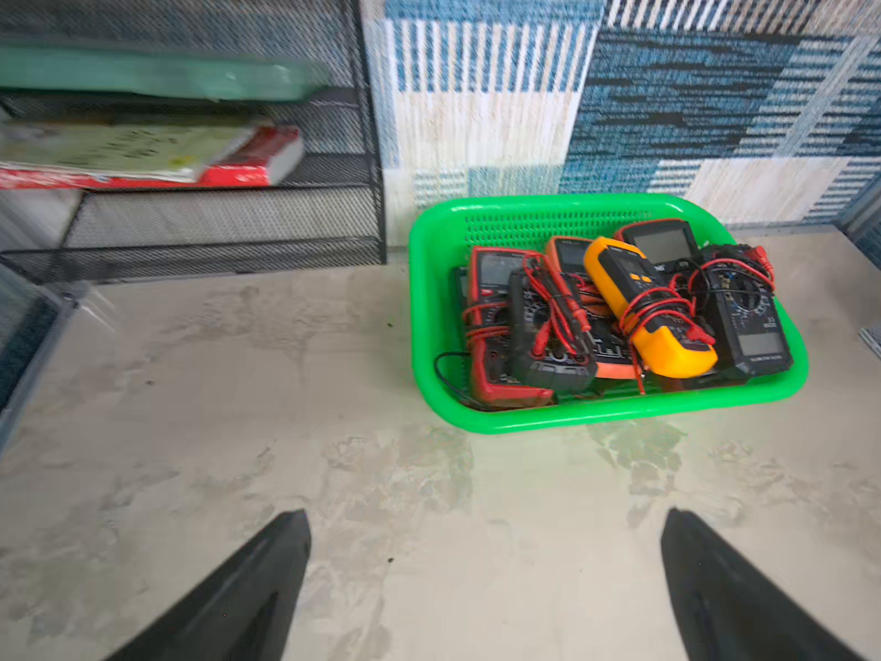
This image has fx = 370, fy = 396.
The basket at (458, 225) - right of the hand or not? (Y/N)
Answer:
N.
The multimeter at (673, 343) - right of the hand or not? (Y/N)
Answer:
Y.
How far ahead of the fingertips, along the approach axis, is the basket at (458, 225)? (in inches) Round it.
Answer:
I'd say 14 inches.
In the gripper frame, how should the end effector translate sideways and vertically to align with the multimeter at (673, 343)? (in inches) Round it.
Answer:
You'd move 6 inches to the right and 2 inches down.
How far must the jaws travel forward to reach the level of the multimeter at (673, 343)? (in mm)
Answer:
It's 186 millimetres.
